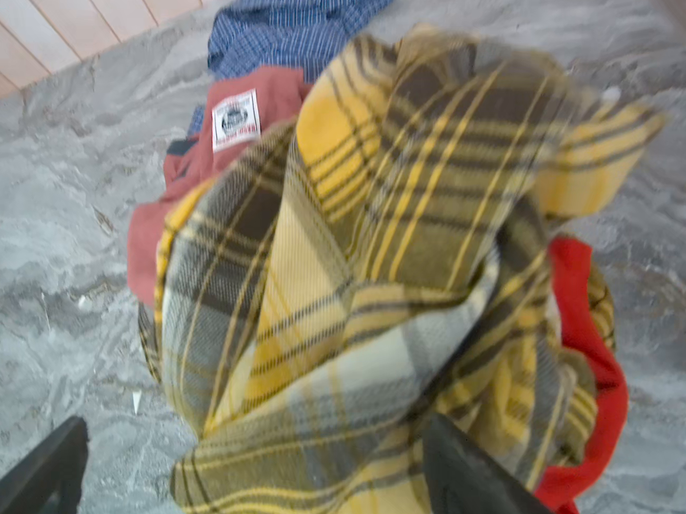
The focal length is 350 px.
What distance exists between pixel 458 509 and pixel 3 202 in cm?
60.2

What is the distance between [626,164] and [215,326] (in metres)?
0.159

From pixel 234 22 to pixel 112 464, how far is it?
44.1cm

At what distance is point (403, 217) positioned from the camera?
5.01 inches

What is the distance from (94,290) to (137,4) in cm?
39.7

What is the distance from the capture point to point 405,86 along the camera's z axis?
0.479ft

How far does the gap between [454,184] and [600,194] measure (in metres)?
0.062

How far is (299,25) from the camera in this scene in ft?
1.218

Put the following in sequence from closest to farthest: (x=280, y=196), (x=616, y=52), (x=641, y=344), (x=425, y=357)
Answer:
(x=425, y=357)
(x=280, y=196)
(x=641, y=344)
(x=616, y=52)

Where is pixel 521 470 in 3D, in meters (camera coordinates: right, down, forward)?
(0.056, 0.065, 0.140)

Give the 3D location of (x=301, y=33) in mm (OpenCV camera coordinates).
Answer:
(-43, -215, 350)

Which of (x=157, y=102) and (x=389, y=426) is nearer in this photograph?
(x=389, y=426)

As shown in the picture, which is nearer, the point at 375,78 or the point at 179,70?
the point at 375,78

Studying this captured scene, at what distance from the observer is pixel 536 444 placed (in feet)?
0.460

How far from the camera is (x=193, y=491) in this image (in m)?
0.141

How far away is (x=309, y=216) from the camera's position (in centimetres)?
14.7

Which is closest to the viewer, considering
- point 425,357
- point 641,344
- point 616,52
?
point 425,357

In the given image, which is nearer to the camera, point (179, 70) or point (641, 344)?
point (641, 344)

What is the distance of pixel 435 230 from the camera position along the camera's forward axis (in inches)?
4.83

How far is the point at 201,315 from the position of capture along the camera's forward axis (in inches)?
5.52

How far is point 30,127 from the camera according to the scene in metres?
0.431

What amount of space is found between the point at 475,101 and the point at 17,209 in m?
0.556

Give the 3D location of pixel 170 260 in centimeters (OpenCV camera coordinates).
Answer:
(-7.5, 0.2, 14.1)
